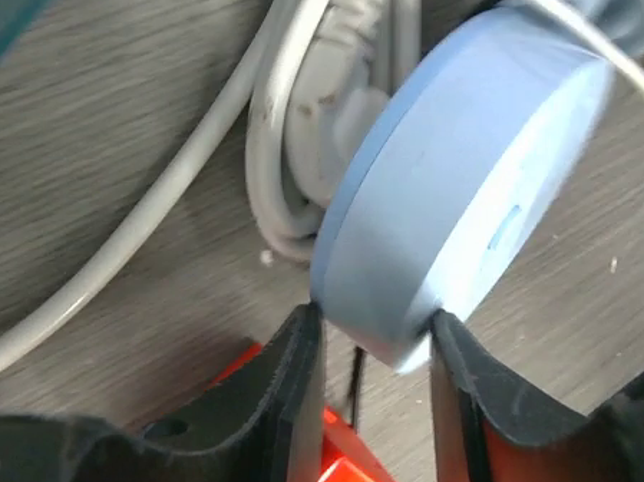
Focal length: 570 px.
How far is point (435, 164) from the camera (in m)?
0.114
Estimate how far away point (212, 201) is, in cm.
16.1
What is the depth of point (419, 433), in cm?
25.0
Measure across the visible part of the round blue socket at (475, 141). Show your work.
Actual size ≈ 8.4 cm
Opposite edges: (350, 336), (548, 30)
Size in the image = √((548 - 350)² + (336 - 30)²) = 364 px
